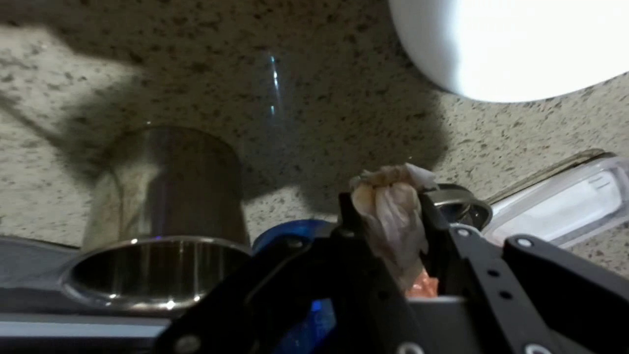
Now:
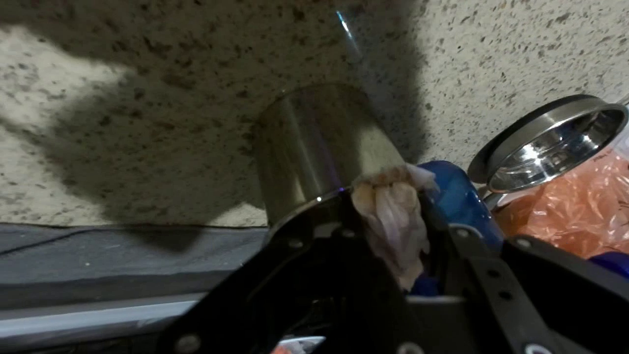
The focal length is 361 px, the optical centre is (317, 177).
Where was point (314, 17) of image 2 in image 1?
[157, 63]
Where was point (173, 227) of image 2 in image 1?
[9, 239]
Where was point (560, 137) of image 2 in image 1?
hidden
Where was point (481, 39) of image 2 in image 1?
[342, 118]
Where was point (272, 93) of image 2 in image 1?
[118, 125]
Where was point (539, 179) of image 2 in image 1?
hidden
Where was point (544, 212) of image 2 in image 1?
[420, 287]
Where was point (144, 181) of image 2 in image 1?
out of view
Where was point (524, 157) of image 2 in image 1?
hidden
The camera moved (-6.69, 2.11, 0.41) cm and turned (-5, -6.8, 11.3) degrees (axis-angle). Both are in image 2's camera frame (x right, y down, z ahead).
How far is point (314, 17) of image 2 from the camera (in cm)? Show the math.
In image 1: (157, 63)
Lens distortion: small
Corrected for the turn = (157, 63) rotated by (5, 6.8, -11.3) degrees = (181, 63)
Parallax in x = 181 − 314 = -133 px
Pixels from centre = 181 − 317 = -136 px
Depth = (focal length × move right − pixels from centre × move ahead) / parallax = (361 × (-6.69) − (-136) × 0.41) / (-133) = (-2415.09 − (-55.76)) / (-133) = -2359.33 / (-133) = 17.7 cm
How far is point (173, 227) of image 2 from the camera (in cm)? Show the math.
In image 1: (9, 239)
Lens distortion: small
Corrected for the turn = (9, 239) rotated by (5, 6.8, -11.3) degrees = (93, 252)
Parallax in x = 93 − 173 = -80 px
Pixels from centre = 93 − 317 = -224 px
Depth = (focal length × move right − pixels from centre × move ahead) / parallax = (361 × (-6.69) − (-224) × 0.41) / (-80) = (-2415.09 − (-91.84)) / (-80) = -2323.25 / (-80) = 29.0 cm
